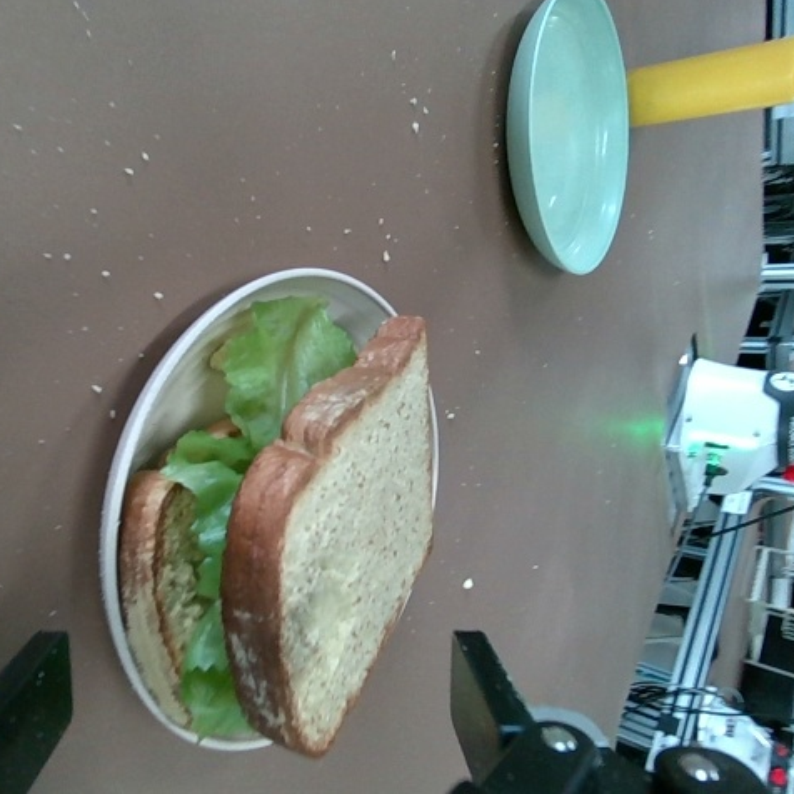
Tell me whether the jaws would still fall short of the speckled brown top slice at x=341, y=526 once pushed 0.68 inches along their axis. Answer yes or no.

yes

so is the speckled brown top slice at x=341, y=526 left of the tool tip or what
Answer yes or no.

no

